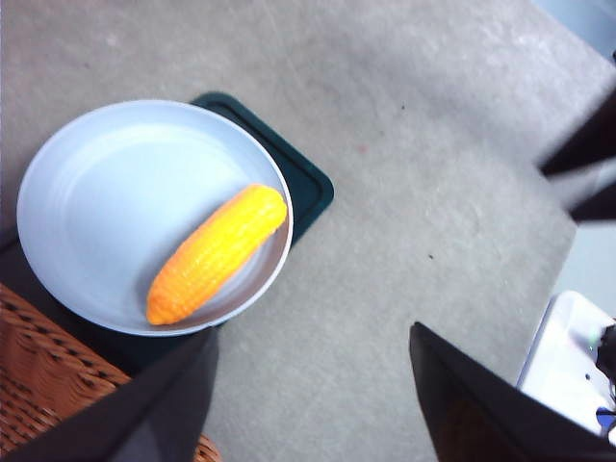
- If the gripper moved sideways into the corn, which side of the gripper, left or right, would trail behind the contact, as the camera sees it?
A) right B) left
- A) right
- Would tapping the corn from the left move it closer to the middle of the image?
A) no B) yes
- B) yes
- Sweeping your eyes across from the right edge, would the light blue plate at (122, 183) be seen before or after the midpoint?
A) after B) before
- A) after
